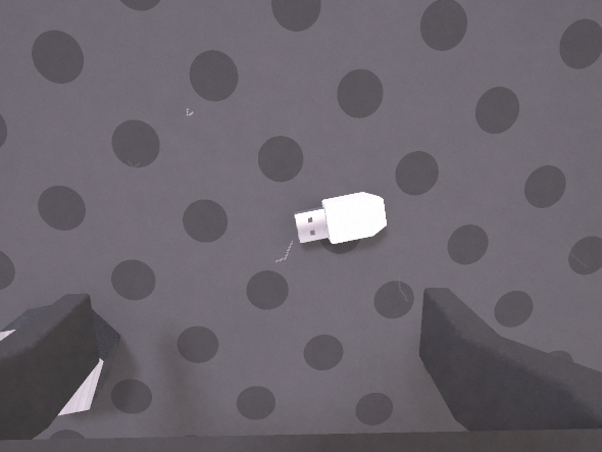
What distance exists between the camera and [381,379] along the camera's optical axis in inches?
7.58

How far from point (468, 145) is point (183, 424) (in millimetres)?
174

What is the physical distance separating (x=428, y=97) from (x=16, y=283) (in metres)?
0.180

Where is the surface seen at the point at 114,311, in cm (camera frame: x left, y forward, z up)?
(7.8, 17.4, -3.6)

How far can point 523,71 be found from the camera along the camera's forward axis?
16.5 cm

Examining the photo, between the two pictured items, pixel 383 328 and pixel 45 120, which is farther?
pixel 383 328

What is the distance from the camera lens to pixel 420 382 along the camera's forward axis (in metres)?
0.195

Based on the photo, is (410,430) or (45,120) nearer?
(45,120)

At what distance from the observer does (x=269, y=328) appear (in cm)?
18.2

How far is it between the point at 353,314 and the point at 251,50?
0.115 m

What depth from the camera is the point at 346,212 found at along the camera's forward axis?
162 mm

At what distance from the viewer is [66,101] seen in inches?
6.03

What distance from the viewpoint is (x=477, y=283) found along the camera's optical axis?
7.28 inches

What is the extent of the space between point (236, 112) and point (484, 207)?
10.9 cm

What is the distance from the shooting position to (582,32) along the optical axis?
0.536 feet

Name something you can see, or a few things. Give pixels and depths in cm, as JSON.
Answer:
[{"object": "USB stick", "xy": [342, 218], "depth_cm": 16.2}]

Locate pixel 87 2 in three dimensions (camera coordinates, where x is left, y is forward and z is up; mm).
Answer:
(75, 146, 78)

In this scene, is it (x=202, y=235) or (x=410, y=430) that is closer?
(x=202, y=235)
